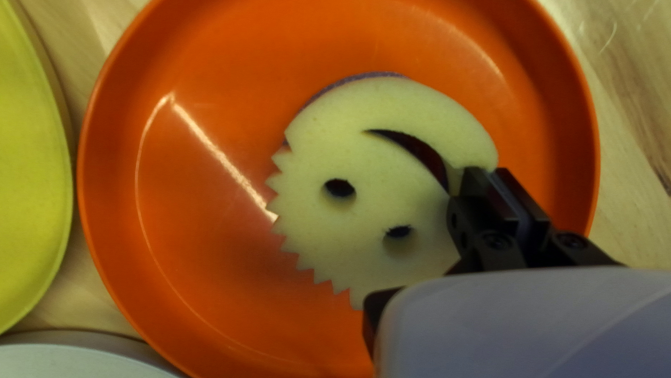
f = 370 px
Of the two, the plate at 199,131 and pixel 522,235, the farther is the plate at 199,131.
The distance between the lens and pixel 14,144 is 18.0 cm.
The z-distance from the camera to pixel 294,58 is 17.4 cm.
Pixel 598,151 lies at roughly 17.3 cm from the camera.
